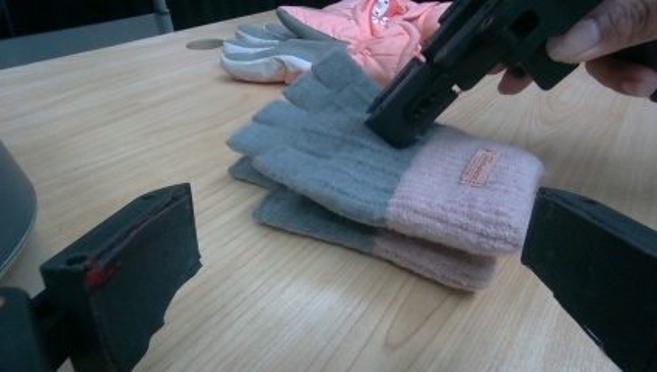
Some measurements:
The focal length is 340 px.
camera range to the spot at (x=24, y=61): 1210 millimeters.
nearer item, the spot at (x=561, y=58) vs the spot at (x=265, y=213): The spot at (x=561, y=58).
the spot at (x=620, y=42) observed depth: 135 millimeters.
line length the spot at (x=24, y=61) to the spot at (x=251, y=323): 1600 millimeters.
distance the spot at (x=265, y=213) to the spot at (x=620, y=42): 173 millimeters.
